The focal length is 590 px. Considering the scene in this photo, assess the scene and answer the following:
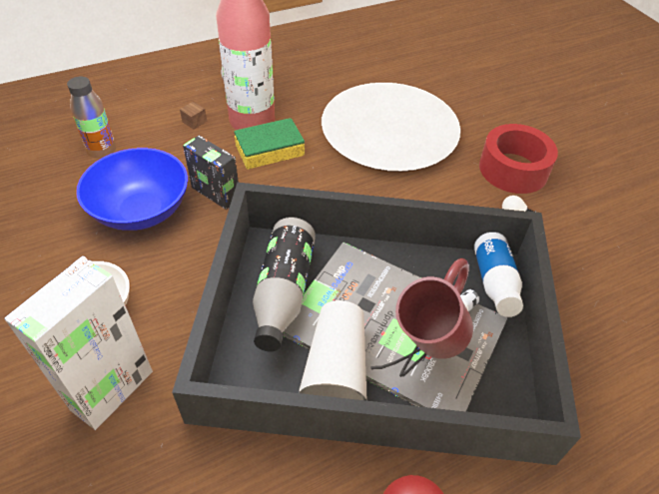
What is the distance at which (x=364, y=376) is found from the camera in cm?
62.6

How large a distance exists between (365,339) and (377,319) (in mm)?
32

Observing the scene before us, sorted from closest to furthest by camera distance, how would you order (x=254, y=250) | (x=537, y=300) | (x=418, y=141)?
(x=537, y=300)
(x=254, y=250)
(x=418, y=141)

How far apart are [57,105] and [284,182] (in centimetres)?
42.3

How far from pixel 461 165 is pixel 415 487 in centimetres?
53.3

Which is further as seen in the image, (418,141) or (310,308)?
(418,141)

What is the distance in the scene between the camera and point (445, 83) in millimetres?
1062

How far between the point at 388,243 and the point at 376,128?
0.248m

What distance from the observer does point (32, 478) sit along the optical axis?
601 mm

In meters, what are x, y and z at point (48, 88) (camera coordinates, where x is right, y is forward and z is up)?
(-0.484, 1.015, 0.274)

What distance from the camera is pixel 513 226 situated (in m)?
0.760

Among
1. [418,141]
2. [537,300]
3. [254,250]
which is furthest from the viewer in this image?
[418,141]

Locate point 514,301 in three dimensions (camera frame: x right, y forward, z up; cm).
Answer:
(21.3, 67.0, -6.3)

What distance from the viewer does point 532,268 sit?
28.51 inches

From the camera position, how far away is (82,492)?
0.593 m

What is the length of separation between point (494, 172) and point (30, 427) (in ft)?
2.255

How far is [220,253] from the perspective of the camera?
69.6 centimetres

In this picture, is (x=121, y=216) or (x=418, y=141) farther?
(x=418, y=141)

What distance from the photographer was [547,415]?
62.2 centimetres

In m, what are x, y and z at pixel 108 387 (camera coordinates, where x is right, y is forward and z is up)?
(-0.229, 0.617, -0.146)

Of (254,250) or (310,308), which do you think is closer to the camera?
(310,308)

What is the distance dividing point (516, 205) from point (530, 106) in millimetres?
288

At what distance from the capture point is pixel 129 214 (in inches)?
32.61
